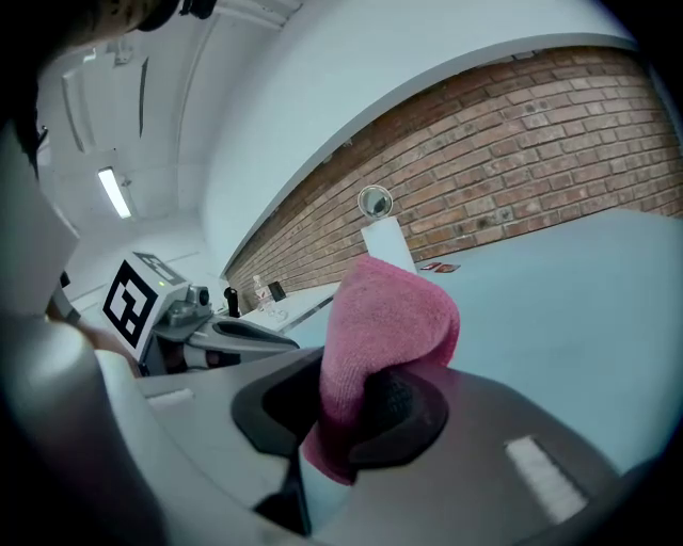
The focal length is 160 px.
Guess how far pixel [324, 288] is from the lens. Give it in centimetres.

About 102 cm.

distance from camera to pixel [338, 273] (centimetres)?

About 101 cm.

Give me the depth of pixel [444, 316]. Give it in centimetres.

8 cm or so.

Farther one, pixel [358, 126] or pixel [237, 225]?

Pixel [237, 225] is deeper.

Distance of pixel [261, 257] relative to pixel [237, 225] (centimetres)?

About 44 cm.

